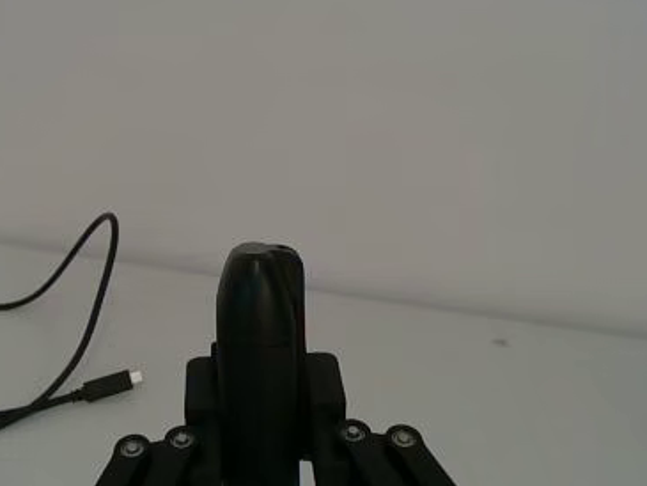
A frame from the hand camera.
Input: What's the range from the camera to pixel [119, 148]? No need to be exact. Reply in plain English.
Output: Along the camera's viewing axis, pixel [119, 148] is 536 mm out.
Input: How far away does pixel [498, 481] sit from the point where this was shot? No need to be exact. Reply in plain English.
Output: As far as I can tell, pixel [498, 481] is 353 mm from the camera.
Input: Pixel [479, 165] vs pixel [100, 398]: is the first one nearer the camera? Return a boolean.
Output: False
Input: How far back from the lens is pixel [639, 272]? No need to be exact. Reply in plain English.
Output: The distance from the camera to pixel [639, 272] comes out to 520 mm.
